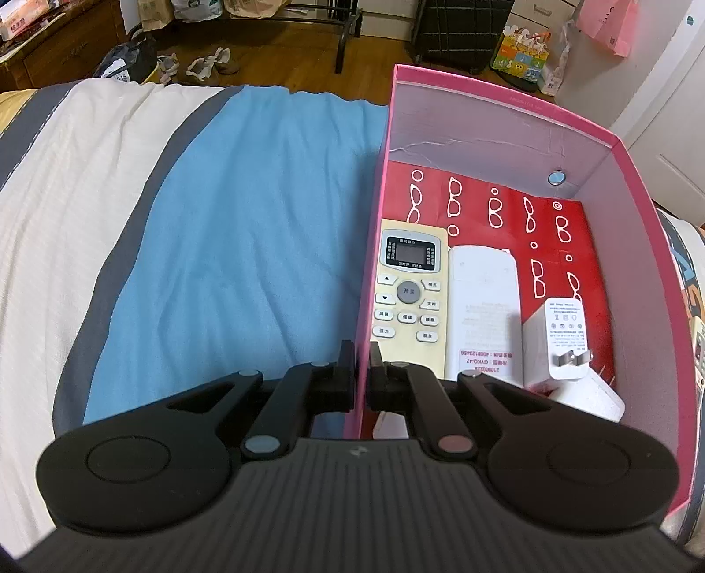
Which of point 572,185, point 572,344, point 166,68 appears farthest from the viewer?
point 166,68

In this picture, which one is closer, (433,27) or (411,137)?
(411,137)

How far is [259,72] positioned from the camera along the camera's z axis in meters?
0.996

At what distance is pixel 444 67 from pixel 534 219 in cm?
128.6

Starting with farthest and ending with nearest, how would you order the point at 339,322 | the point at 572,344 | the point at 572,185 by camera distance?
the point at 572,185 → the point at 339,322 → the point at 572,344

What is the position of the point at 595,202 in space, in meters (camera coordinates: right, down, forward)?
(0.203, -0.064, 0.228)

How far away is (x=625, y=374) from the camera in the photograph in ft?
0.572

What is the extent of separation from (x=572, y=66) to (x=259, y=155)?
5.308 feet

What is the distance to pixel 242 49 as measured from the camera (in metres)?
1.065

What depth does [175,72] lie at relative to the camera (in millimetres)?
921

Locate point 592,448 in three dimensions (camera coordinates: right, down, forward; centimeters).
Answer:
(4.7, 3.5, 4.8)

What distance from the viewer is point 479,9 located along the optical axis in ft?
2.933

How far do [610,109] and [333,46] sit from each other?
115.6 cm

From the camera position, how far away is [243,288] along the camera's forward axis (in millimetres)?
209

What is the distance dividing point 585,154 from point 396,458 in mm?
276

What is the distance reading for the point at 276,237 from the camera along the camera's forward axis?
0.229m

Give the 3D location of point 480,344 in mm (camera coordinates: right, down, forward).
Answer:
(69, 39, 178)

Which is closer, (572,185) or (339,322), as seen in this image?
(339,322)

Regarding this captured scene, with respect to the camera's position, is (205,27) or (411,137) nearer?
(411,137)

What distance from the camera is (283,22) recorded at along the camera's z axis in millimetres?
1212

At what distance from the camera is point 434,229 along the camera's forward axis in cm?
21.2

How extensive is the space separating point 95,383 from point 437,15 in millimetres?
1419

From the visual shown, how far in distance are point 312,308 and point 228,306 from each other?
0.180 feet
